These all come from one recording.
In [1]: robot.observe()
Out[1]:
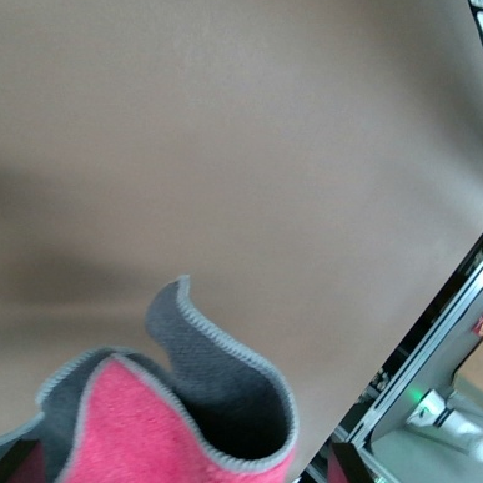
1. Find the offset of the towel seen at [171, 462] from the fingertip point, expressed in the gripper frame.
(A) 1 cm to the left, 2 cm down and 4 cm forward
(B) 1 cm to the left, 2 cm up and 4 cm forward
A
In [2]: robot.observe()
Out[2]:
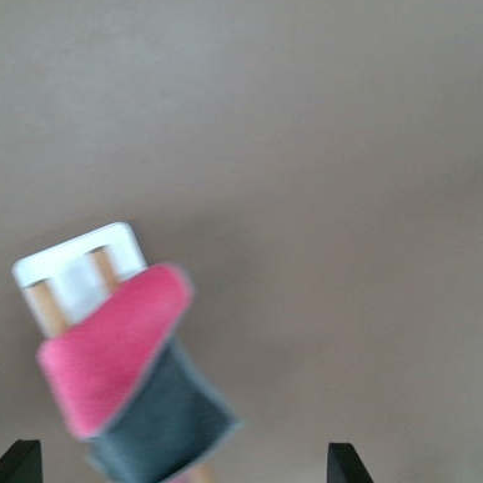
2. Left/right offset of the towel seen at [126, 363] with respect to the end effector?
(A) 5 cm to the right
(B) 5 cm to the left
B
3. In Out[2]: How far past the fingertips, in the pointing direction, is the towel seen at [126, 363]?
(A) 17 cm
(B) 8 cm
A
